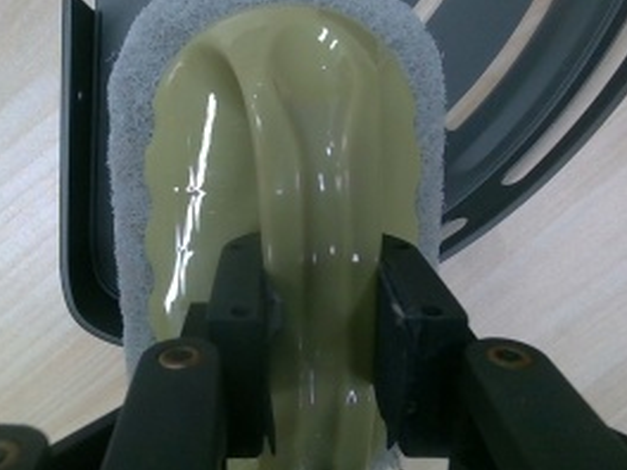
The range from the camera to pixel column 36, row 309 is 21cm.
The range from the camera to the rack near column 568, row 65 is 23cm.
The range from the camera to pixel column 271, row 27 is 8cm.
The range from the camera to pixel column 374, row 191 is 9cm.
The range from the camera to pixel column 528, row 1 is 22cm.
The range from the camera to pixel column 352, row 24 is 9cm.
